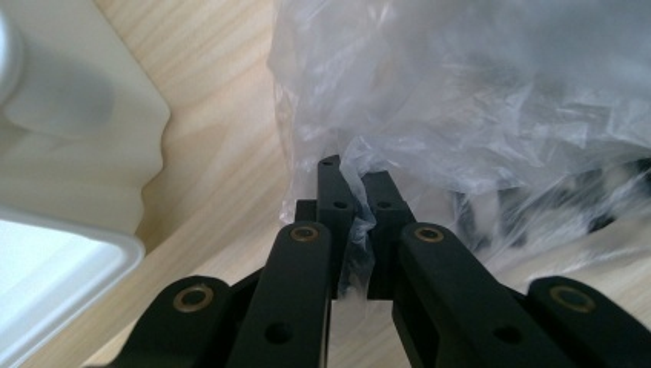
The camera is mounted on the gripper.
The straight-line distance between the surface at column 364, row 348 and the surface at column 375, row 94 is nine centimetres.
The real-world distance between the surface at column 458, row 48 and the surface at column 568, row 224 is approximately seven centimetres.
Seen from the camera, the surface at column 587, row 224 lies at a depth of ten centimetres.
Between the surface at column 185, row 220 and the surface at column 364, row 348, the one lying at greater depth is the surface at column 185, row 220.
